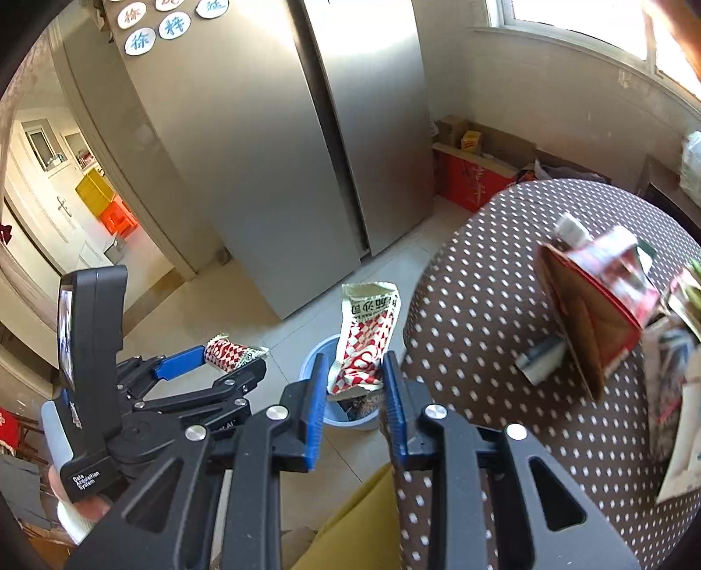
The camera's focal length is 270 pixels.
1. From this vantage point, how far off is pixel <521, 157> (mm)? Answer in JSON.
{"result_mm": 1006}
2. From this vantage point, how far off is pixel <273, 410> (mm)? Answer in JSON.
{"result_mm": 76}
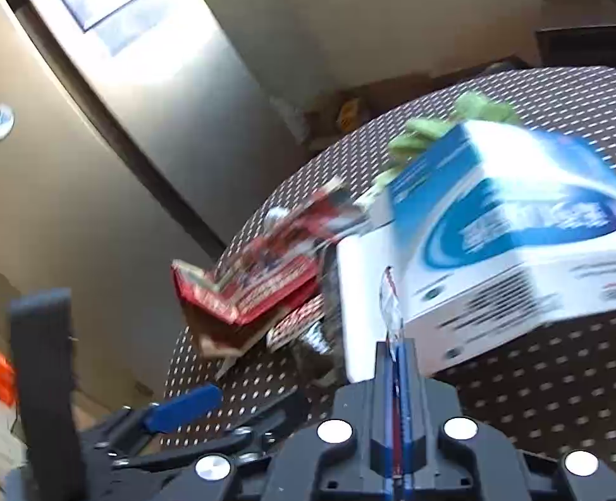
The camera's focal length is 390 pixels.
3. From this vantage point, how far off is pixel <130, 395> (mm)? Answer in JSON.
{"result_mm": 1754}
4. From this vantage point, how far off is pixel <178, 399> (mm)? Answer in JSON.
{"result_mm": 232}
